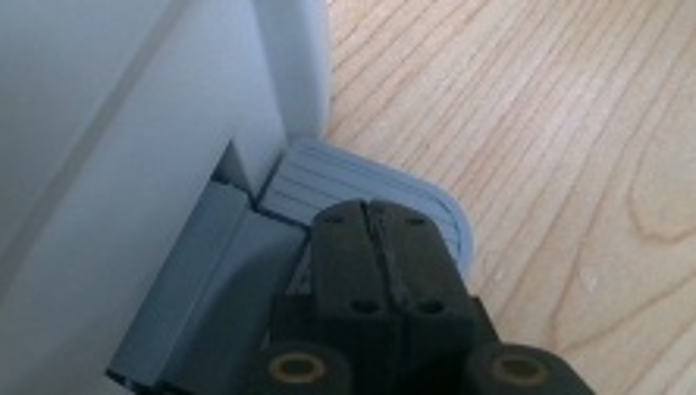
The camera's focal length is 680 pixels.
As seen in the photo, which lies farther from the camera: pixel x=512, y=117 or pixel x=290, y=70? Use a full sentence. From the camera's viewpoint, the farther of pixel x=512, y=117 and pixel x=290, y=70 is pixel x=512, y=117.
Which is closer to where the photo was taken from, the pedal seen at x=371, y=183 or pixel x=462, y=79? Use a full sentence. Between the pedal seen at x=371, y=183 and pixel x=462, y=79, the one more in the foreground is the pedal seen at x=371, y=183.
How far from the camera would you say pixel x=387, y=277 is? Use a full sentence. Pixel x=387, y=277 has a depth from the camera of 8.4 centimetres.
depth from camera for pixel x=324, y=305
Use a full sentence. The distance from the camera to pixel x=324, y=305 is 7.8 centimetres.
